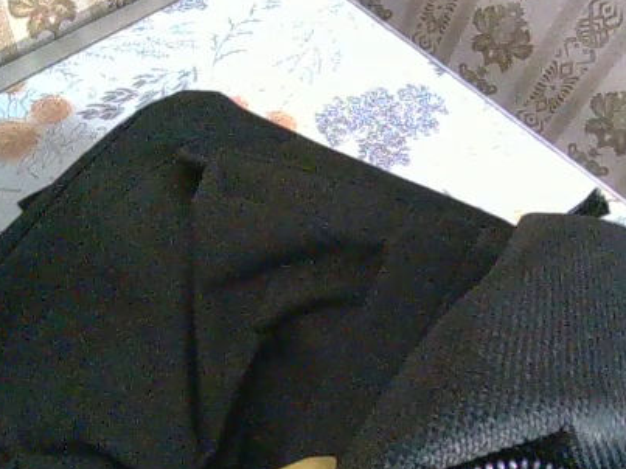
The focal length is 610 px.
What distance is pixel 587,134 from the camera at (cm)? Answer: 58.8 centimeters
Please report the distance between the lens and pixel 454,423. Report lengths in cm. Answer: 6.5 centimeters
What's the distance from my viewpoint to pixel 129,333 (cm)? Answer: 28.8 centimeters
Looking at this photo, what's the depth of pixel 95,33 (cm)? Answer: 52.8 centimeters
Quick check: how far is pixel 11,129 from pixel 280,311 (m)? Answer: 0.284 meters
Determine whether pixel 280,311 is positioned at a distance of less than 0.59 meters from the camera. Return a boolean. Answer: true
